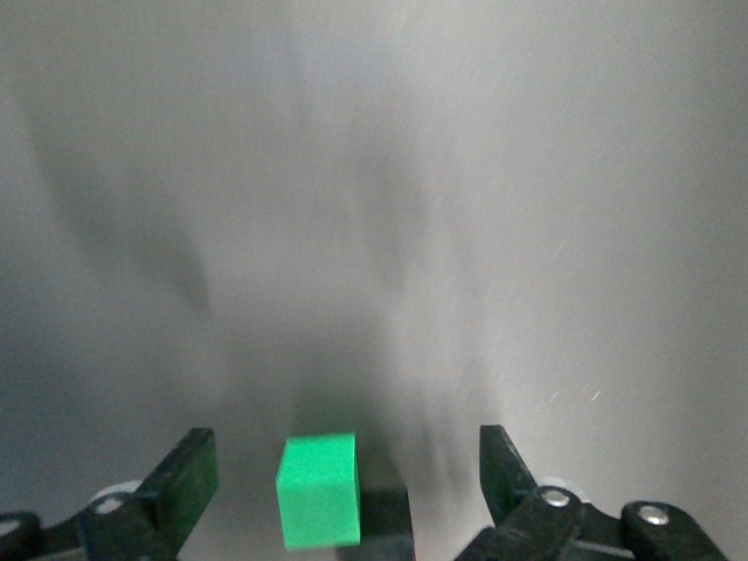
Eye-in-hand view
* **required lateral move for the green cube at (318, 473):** left
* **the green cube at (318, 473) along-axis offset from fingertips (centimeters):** 3.1
